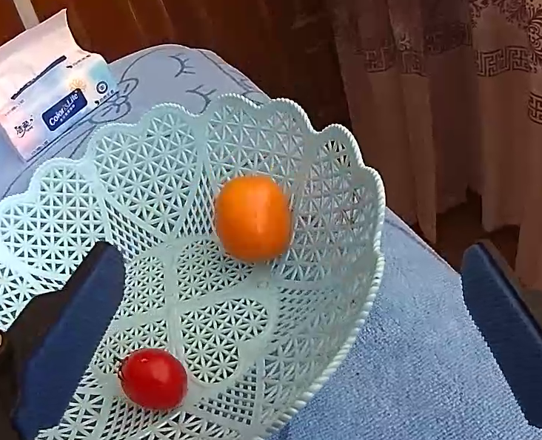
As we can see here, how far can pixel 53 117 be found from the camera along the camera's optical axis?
0.399 m

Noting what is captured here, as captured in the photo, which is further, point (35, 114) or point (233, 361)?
point (35, 114)

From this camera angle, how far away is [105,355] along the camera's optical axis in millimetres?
214

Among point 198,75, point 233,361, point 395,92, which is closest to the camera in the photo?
point 233,361

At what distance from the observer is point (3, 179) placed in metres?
0.382

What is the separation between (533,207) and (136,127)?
2.273 ft

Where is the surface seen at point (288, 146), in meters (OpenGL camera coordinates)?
(0.009, 0.038, -0.230)

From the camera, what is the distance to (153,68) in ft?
1.507

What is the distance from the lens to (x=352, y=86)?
101.2 cm

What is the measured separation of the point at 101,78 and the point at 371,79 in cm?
58.5

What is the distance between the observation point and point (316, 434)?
0.162 metres

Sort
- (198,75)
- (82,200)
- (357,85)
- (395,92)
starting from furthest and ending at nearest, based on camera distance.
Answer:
(357,85)
(395,92)
(198,75)
(82,200)

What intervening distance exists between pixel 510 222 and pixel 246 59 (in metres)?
0.808

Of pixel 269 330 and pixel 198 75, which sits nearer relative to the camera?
pixel 269 330

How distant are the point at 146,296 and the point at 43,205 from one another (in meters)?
0.087

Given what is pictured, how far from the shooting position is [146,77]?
445 mm

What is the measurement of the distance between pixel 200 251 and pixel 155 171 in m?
0.060

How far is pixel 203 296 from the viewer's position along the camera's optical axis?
0.225 metres

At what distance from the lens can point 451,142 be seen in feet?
2.971

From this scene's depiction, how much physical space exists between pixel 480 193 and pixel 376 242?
0.953 m

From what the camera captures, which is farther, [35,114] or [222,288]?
[35,114]

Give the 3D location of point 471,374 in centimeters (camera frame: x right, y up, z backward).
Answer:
(7.5, -6.4, -15.9)

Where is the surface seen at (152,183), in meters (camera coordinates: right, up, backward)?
(-0.072, 0.020, -0.271)
